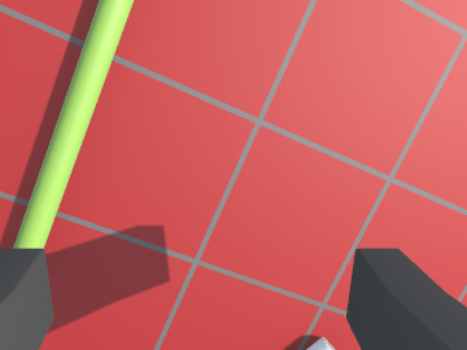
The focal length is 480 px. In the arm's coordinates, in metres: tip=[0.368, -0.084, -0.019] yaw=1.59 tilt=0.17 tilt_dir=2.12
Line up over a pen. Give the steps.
Pen: at (92, 69)
Spot straight below the gripper: (178, 219)
Gap right in the picture ≈ -0.023 m
Gap up in the picture ≈ 0.046 m
Picture right, in the arm's axes = (cos(yaw), sin(yaw)) = (cos(1.59), sin(1.59)) = (-0.019, 1.000)
Picture up, in the arm's axes = (-sin(yaw), cos(yaw)) = (-1.000, -0.019)
Move = gap right × picture right + gap up × picture up = -0.023 × (-0.019, 1.000) + 0.046 × (-1.000, -0.019) = (-0.046, -0.024) m
Target = tip + move = (0.368, -0.084) + (-0.046, -0.024) = (0.322, -0.108) m
Length of the move = √((-0.046)² + (-0.024)²) = 0.052 m
Already lined up (within 0.02 m)? 0.052 ≥ 0.02, so no
